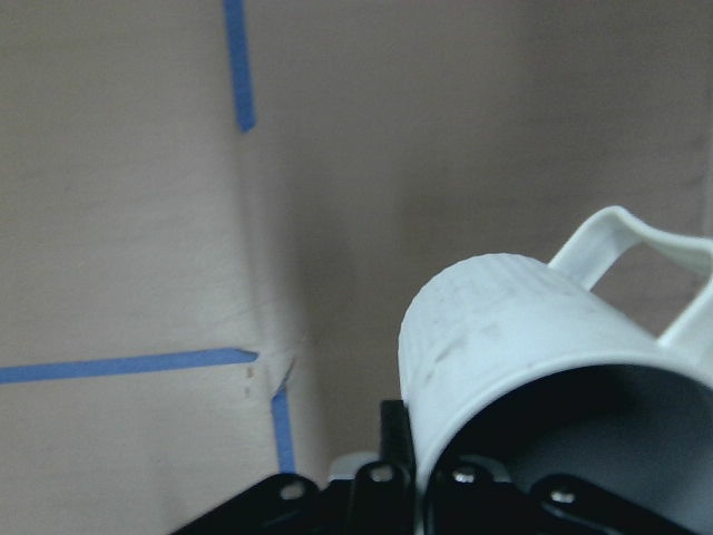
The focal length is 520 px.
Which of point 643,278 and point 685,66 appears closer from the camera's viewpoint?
point 685,66

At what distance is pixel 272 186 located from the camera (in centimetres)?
27.9

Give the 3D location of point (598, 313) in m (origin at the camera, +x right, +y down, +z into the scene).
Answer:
(0.073, 0.015, 0.162)

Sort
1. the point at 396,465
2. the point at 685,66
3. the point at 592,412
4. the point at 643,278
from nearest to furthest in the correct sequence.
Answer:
the point at 396,465 → the point at 592,412 → the point at 685,66 → the point at 643,278

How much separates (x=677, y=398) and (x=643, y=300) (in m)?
0.136

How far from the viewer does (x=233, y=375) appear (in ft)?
1.007

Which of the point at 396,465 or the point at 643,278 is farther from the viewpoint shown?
the point at 643,278

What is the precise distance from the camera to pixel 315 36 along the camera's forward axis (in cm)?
26.0

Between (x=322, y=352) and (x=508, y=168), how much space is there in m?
0.146

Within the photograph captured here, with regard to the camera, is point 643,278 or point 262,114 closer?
point 262,114

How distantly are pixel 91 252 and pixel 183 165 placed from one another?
0.238 ft

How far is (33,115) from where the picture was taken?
26.9 cm

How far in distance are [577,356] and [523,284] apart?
41mm

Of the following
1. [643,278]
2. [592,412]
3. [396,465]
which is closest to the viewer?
[396,465]

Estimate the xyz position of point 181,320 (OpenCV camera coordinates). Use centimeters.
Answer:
(-10.6, 3.1, 29.8)

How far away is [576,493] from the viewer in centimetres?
10.0

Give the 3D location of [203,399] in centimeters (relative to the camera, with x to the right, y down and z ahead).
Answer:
(-9.7, 7.9, 31.1)

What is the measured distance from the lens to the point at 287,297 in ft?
0.966

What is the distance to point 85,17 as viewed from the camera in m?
0.257

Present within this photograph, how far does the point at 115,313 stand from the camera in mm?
297

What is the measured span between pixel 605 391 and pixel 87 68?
0.280 metres

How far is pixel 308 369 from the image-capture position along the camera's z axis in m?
0.306

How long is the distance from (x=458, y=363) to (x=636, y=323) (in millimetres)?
206
